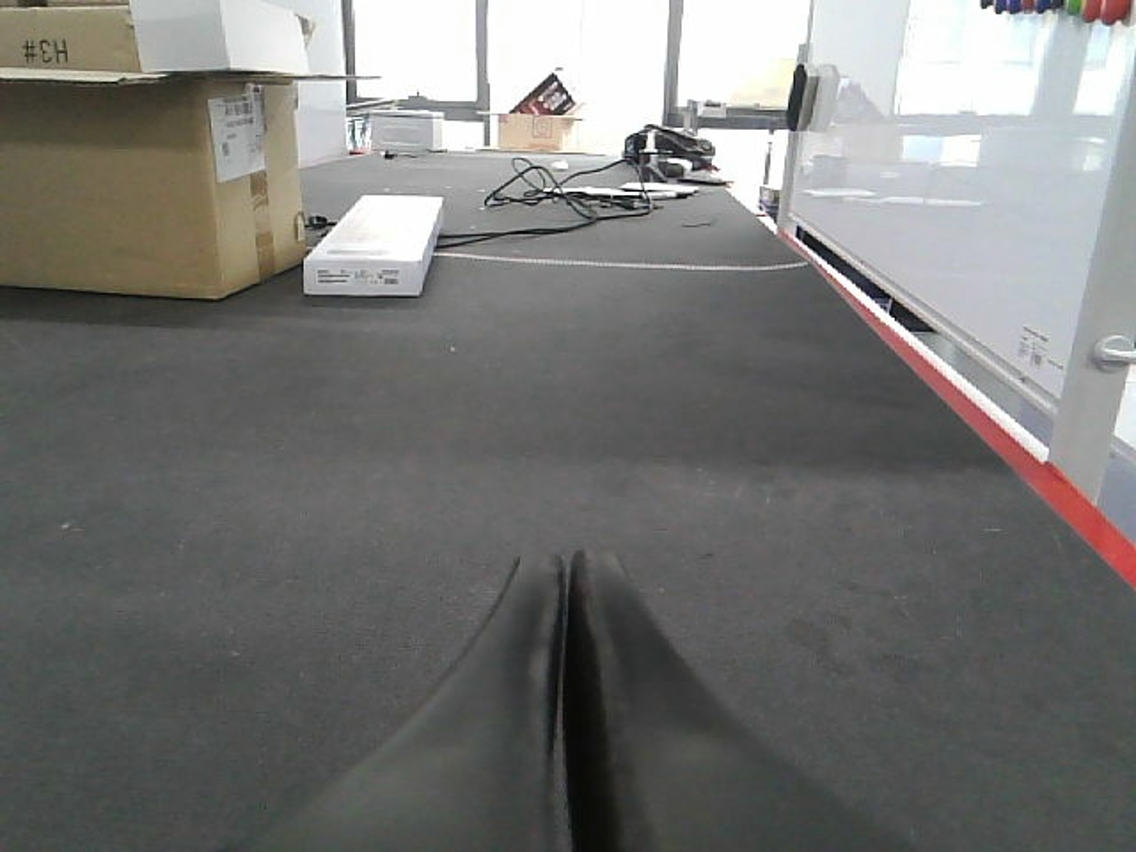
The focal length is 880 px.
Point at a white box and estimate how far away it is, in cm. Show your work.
Location: (377, 252)
Edges: (318, 245), (433, 245)
Apparent size = 433 - 318 = 115 px
True size ≈ 14.5 cm
Distance = focal length * true size / apparent size = 880 * 14.5 / 115 = 111.0 cm
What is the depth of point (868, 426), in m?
0.701
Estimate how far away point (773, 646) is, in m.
0.425
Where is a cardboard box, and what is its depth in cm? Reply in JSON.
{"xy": [155, 187], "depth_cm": 97.4}
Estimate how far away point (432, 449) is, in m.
0.639
